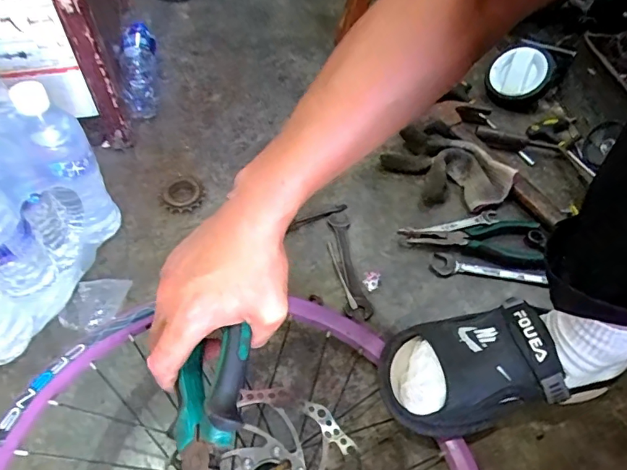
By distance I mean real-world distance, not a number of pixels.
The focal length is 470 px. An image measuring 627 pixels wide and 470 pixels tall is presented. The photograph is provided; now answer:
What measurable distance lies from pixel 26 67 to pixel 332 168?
1.760 ft

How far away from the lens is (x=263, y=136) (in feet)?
2.364

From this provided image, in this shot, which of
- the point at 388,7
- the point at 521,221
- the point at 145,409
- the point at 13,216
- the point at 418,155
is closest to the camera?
the point at 388,7

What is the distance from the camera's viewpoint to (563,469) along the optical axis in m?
0.466

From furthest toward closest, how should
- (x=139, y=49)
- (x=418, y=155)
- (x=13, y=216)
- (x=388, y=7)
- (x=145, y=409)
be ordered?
(x=139, y=49) → (x=418, y=155) → (x=145, y=409) → (x=13, y=216) → (x=388, y=7)

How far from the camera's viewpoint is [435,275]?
609 millimetres

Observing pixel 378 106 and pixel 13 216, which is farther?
pixel 13 216

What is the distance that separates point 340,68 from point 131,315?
29.7 centimetres

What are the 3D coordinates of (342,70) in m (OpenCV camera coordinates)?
(0.021, -0.117, 0.333)

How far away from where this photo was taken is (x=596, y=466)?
46.6 cm

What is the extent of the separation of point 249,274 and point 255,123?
1.570 ft

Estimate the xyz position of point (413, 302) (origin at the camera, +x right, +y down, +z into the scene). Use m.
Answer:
(0.125, 0.084, 0.582)

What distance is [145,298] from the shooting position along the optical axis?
1.868 ft

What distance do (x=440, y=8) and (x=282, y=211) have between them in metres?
0.175

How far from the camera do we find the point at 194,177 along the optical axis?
68.2cm

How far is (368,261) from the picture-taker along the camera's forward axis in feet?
2.008

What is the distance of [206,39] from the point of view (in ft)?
2.835

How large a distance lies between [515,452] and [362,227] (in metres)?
0.322

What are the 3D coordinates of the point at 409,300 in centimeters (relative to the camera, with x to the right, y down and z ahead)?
(12.0, 8.2, 58.3)

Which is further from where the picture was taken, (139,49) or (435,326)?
(139,49)

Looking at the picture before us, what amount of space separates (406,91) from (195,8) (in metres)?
0.777

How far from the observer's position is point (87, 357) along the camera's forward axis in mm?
411

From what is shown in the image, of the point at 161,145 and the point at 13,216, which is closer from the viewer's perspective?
the point at 13,216
